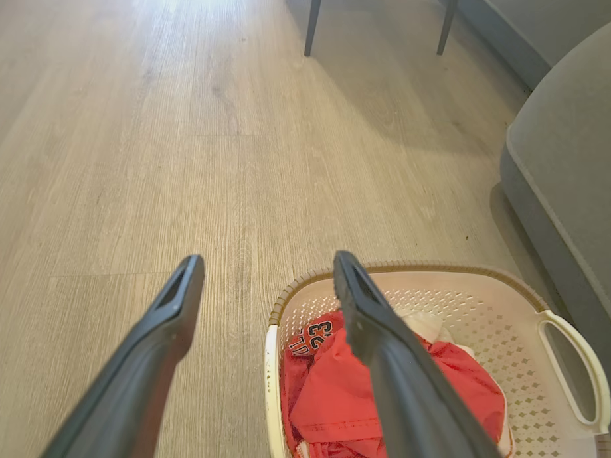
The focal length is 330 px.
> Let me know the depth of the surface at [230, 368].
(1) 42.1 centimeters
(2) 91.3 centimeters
(1)
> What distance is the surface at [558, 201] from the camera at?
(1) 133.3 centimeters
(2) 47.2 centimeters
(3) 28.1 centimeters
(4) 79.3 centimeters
(2)
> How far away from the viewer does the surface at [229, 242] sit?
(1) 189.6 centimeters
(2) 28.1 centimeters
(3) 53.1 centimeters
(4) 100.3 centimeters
(3)
